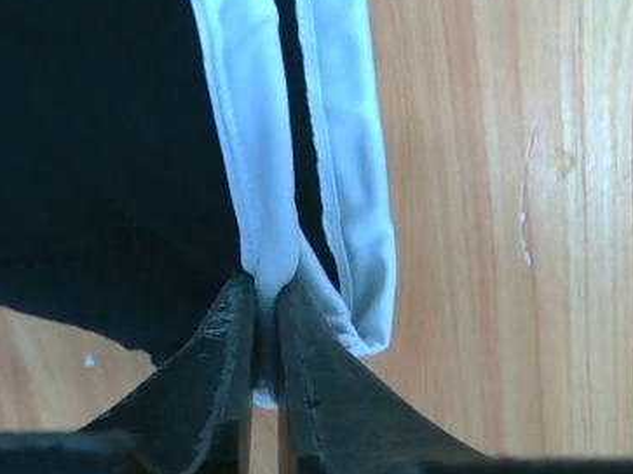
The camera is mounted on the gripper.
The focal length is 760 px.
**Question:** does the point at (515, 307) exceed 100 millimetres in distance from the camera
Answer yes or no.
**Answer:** Yes.

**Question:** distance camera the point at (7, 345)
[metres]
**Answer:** Approximately 0.210 metres.

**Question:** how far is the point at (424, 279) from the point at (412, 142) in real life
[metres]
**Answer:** Approximately 0.035 metres.

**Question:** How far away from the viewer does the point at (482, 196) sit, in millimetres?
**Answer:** Approximately 180 millimetres.

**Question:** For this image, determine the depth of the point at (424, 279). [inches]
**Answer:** Approximately 7.4 inches.

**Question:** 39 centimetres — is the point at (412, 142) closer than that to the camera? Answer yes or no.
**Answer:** Yes.

